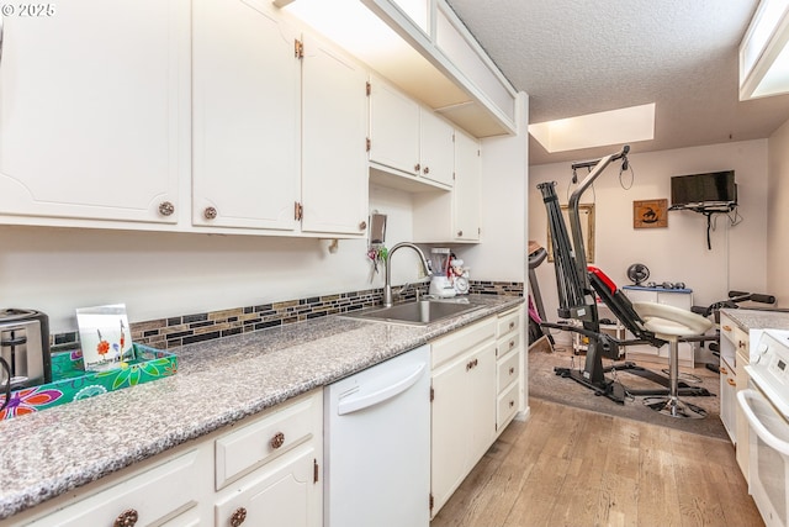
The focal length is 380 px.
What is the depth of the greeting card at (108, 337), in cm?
102.5
